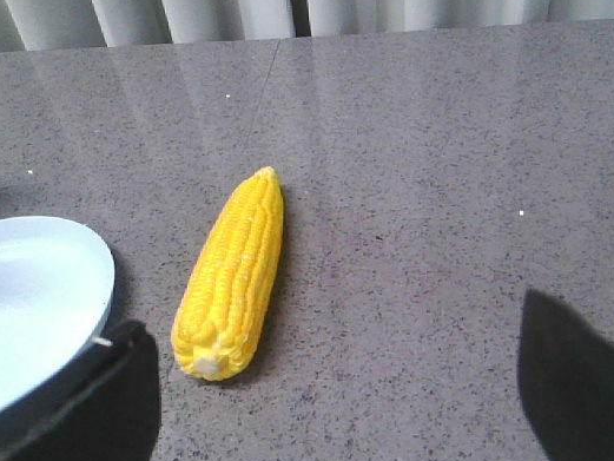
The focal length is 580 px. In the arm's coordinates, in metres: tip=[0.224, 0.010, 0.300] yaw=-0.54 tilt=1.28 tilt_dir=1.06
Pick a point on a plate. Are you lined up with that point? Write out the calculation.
Plate: at (34, 274)
Spot straight below the gripper: below the picture
Gap right in the picture ≈ -0.234 m
Gap up in the picture ≈ 0.225 m
Picture right, in the arm's axes = (cos(yaw), sin(yaw)) = (cos(-0.54), sin(-0.54)) = (0.858, -0.514)
Picture up, in the arm's axes = (-sin(yaw), cos(yaw)) = (0.514, 0.858)
Move = gap right × picture right + gap up × picture up = -0.234 × (0.858, -0.514) + 0.225 × (0.514, 0.858) = (-0.085, 0.313) m
Goal = tip + move = (0.224, 0.010) + (-0.085, 0.313) = (0.139, 0.323) m
Length of the move = √((-0.085)² + 0.313²) = 0.324 m
Lined up (within 0.02 m)? 0.324 ≥ 0.02, so no
